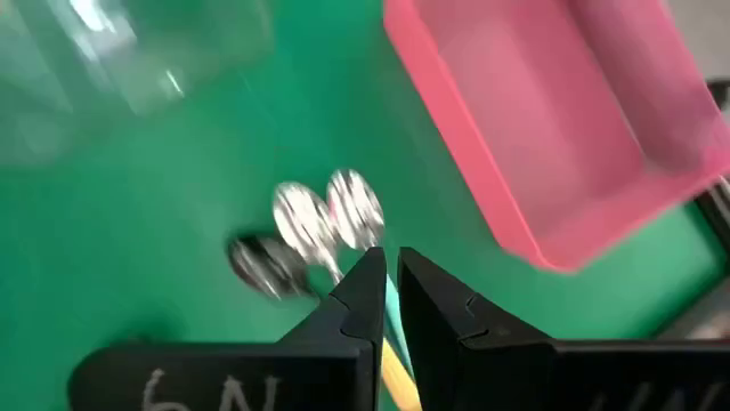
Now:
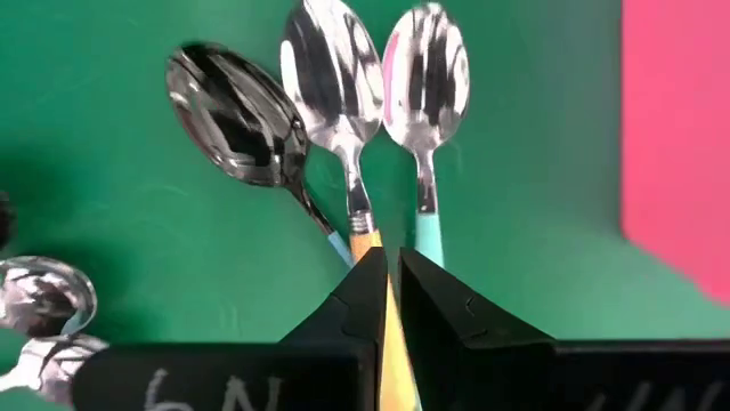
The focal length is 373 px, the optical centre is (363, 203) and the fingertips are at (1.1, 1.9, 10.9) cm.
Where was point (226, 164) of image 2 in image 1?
[266, 288]
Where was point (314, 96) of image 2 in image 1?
[299, 231]
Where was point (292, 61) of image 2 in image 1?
[282, 216]
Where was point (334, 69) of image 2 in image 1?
[304, 213]
